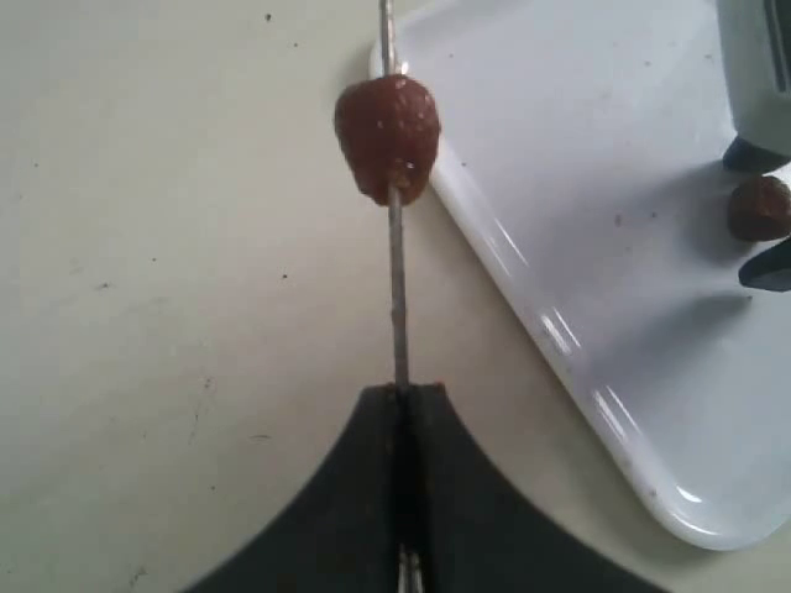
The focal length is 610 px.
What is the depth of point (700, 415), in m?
0.246
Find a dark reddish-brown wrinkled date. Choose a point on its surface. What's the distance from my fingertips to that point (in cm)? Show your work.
Where the fingertips would meet: at (401, 431), depth ≈ 12.0 cm
Dark reddish-brown wrinkled date: at (388, 126), depth ≈ 10.8 cm
Ahead = object depth - fingertip depth = 10.8 - 12.0 = -1.2 cm
Right of the fingertips ≈ -0.2 cm
Down from the fingertips ≈ -5.7 cm
Straight-line distance = sqrt(ahead^2 + right^2 + down^2) = sqrt((-1.2)^2 + (-0.2)^2 + (-5.7)^2) = 5.8 cm
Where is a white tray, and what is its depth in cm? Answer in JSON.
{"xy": [581, 178], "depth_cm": 27.3}
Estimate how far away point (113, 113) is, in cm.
27.2
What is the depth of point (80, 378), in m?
0.240
